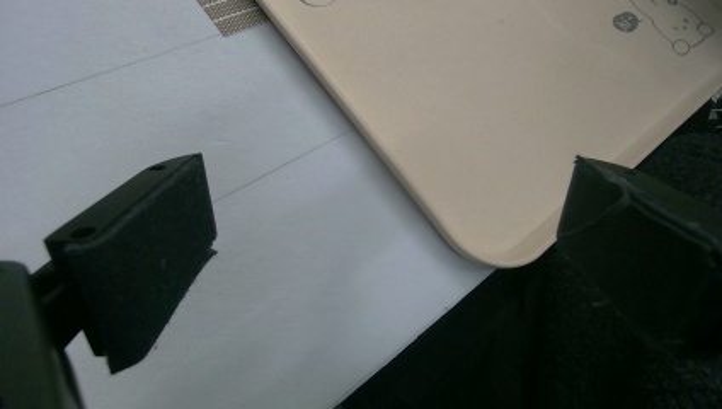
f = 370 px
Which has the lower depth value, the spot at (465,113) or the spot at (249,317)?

spot at (249,317)

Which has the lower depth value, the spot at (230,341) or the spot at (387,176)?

spot at (230,341)

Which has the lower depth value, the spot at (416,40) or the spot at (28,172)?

spot at (28,172)

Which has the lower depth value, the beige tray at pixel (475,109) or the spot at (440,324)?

spot at (440,324)

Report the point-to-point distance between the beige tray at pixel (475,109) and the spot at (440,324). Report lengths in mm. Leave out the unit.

134

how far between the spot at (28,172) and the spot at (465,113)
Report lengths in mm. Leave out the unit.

227

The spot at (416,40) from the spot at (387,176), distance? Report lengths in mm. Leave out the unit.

105

